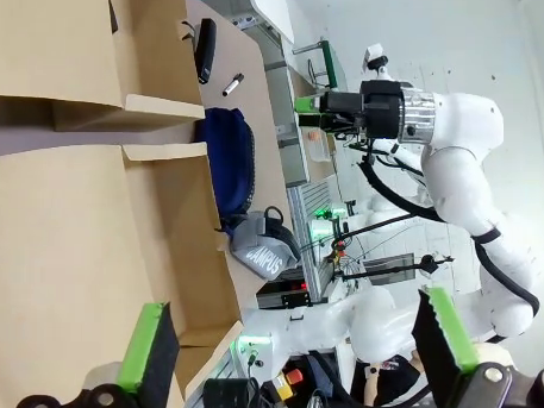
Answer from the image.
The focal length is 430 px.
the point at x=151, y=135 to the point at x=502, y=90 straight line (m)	3.39
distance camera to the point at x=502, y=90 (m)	3.12
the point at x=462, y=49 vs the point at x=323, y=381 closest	point at x=323, y=381
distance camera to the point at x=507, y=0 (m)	2.99
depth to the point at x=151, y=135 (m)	0.56
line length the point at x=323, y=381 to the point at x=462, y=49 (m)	3.02
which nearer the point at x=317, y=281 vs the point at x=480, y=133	point at x=480, y=133
